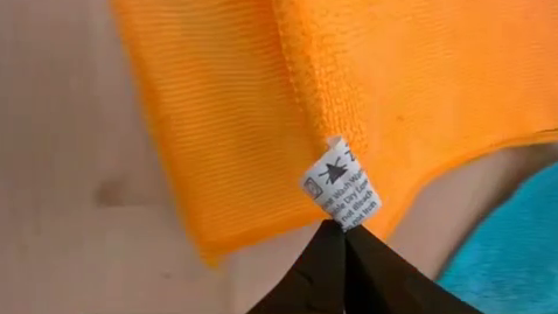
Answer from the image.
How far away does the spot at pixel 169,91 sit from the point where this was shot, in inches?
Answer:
Roughly 5.0 inches from the viewpoint.
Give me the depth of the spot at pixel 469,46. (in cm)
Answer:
About 16.1 centimeters from the camera.
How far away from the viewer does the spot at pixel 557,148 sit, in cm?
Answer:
It's about 19.4 centimeters away.
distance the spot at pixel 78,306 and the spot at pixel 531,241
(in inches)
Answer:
~8.8 inches
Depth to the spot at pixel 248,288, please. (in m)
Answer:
0.153 meters from the camera.
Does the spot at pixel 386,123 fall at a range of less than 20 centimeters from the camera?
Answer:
yes
